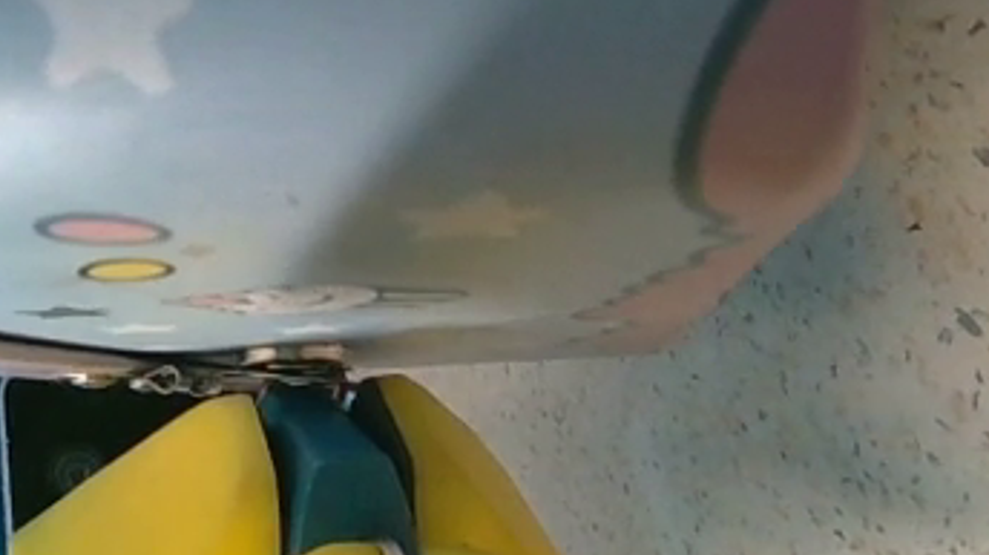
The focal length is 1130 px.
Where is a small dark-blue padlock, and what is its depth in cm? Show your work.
Pixel: (326, 467)
Edge pixels: (281, 488), (397, 469)
Apparent size = √((397 − 281)² + (488 − 469)²) = 118 px
Actual size ≈ 1.1 cm
Depth = focal length × actual size ÷ apparent size = 1130 × 1.1 ÷ 118 = 10.5 cm
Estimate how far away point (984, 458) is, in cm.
16.8
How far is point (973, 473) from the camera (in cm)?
17.0
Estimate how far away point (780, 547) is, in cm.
23.2
